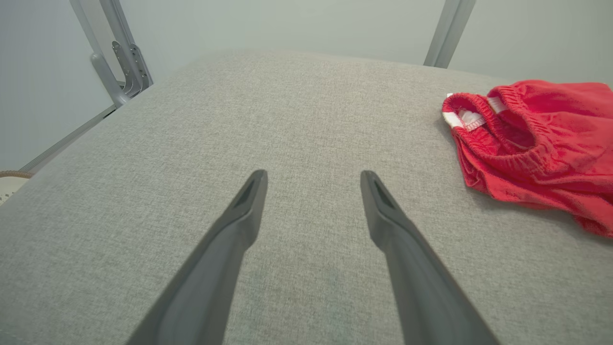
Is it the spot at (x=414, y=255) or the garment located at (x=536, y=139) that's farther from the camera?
The garment located at (x=536, y=139)
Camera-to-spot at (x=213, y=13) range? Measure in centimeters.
69.6 centimetres
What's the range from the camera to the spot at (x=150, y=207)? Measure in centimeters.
17.8 centimetres
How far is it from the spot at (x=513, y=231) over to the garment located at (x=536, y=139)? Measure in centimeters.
6.9 centimetres
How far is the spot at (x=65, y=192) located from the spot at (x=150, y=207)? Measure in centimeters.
8.4 centimetres
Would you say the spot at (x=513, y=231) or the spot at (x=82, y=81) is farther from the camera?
The spot at (x=82, y=81)
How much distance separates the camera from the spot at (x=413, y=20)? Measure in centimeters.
62.0 centimetres
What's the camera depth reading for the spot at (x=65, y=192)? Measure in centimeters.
18.9 centimetres
